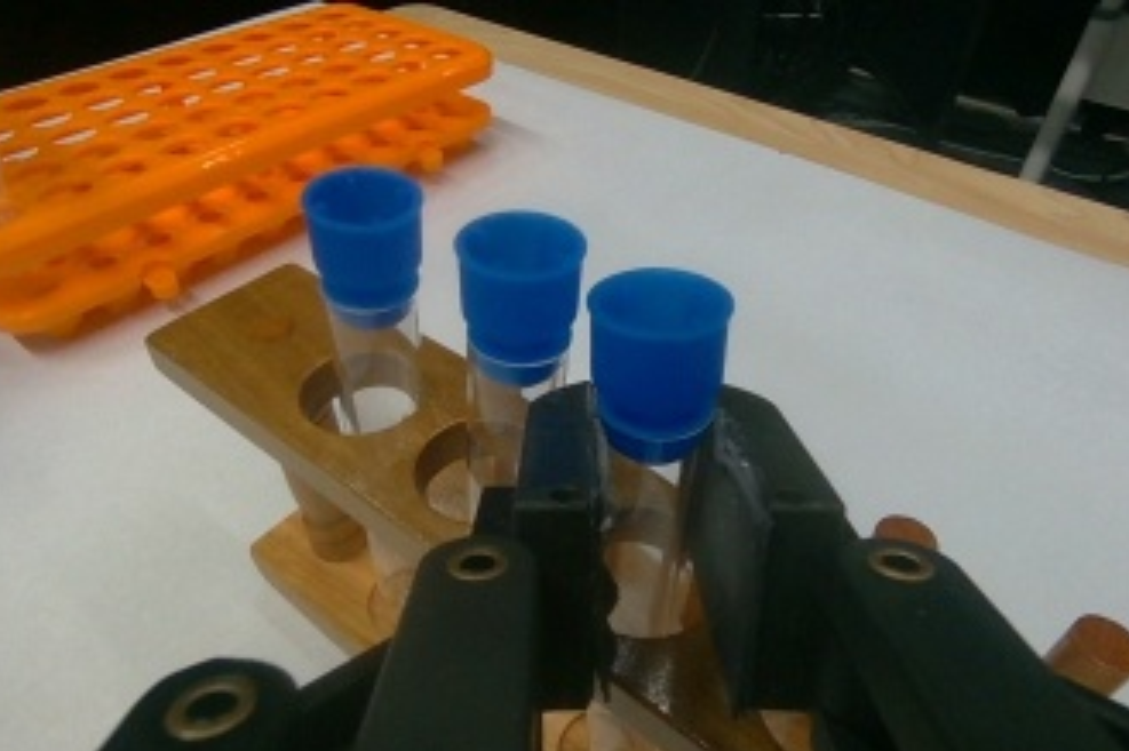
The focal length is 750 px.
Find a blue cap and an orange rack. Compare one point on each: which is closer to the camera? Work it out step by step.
Blue cap: at (660, 310), depth ≈ 7.5 cm
Orange rack: at (163, 149), depth ≈ 28.5 cm
Comparison: 7.5 < 28.5
Closer: blue cap
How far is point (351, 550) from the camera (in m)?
0.188
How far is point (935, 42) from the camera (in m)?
1.509
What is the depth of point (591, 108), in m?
0.427
